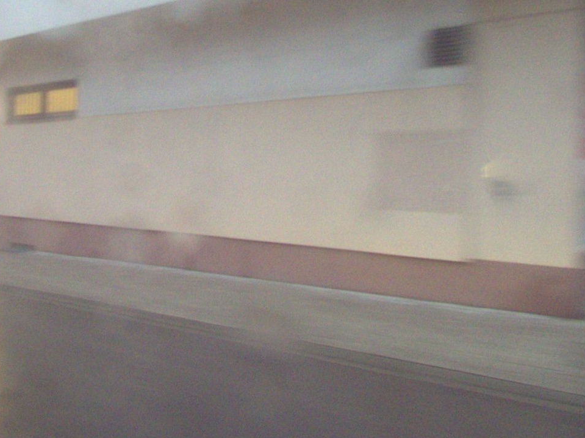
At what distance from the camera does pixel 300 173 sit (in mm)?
8043

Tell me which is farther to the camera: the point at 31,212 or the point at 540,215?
the point at 31,212

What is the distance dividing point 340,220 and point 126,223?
3.71 m

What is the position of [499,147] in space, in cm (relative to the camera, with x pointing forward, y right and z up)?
(691, 211, 75)

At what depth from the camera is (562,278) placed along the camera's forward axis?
6.70 meters

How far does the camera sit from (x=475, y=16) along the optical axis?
22.8 ft

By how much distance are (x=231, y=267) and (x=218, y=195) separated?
102 centimetres

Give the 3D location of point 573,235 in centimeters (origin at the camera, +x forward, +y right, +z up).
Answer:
(662, 265, -13)

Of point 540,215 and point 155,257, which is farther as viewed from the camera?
point 155,257

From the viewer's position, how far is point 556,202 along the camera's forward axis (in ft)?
21.9

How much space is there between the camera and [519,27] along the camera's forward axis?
6.76 metres

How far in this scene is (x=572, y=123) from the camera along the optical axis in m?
6.56

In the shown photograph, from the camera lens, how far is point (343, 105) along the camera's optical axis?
25.3 ft

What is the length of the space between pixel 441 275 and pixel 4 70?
29.5ft

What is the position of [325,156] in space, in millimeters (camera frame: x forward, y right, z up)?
(7849, 386, 772)

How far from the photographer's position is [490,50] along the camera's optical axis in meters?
6.88

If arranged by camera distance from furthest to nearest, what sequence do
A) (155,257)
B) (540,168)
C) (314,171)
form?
(155,257)
(314,171)
(540,168)

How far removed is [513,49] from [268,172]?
3.17 meters

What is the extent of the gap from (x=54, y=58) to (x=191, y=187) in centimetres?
397

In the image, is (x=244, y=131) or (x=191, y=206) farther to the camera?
(x=191, y=206)

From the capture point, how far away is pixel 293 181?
26.5 ft

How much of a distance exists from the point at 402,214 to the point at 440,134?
97 cm

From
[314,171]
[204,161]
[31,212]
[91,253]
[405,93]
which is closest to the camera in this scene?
[405,93]
